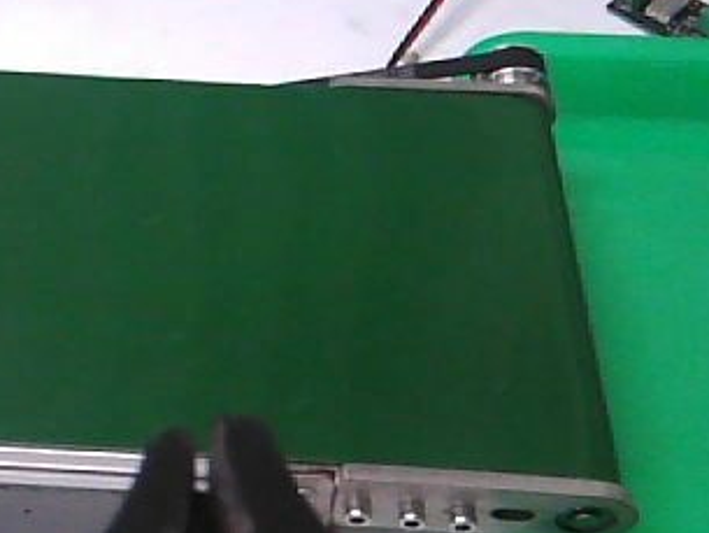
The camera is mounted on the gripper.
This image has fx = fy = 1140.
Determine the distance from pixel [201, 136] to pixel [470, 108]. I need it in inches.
It's about 3.7 in.
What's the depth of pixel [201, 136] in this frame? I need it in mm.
Approximately 383 mm.
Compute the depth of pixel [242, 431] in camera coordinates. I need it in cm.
Estimated at 10.8 cm.
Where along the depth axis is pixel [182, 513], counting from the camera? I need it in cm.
9.2 cm or so.
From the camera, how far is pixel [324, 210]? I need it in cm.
Somewhere near 37.0 cm.
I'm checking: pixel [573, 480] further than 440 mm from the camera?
No
